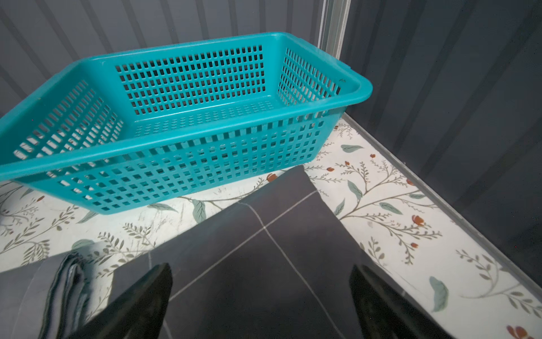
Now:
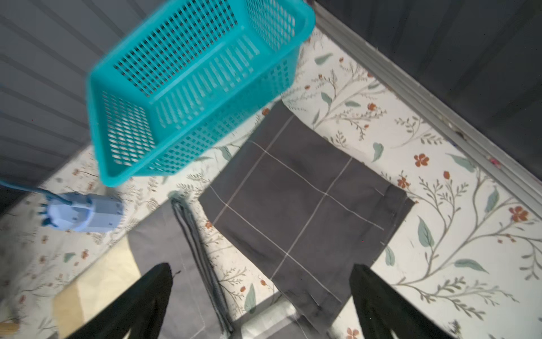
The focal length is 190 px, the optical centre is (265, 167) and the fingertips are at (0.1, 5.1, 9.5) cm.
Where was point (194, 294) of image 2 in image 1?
out of view
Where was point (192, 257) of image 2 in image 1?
out of view
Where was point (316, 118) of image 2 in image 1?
[339, 209]
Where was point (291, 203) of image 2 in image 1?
out of view
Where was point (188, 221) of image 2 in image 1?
[69, 311]
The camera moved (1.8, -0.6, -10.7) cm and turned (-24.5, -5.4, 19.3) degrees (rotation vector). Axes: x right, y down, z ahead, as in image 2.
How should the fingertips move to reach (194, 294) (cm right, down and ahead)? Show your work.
Same point in image 1: out of view, so can't triangulate
Depth ≈ 26.1 cm
Right of the camera ≈ -9.7 cm
Down from the camera ≈ 16.2 cm
Offset = (right, down, depth) - fingertips = (-9.7, 16.2, 26.1) - (0.1, 5.1, 9.5) = (-9.8, 11.1, 16.6) cm
Between the fingers? no
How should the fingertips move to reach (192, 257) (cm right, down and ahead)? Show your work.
Same point in image 1: out of view, so can't triangulate
Depth ≈ 27.7 cm
Right of the camera ≈ -10.6 cm
Down from the camera ≈ 12.2 cm
Offset = (right, down, depth) - fingertips = (-10.6, 12.2, 27.7) - (0.1, 5.1, 9.5) = (-10.7, 7.1, 18.2) cm
Between the fingers? no
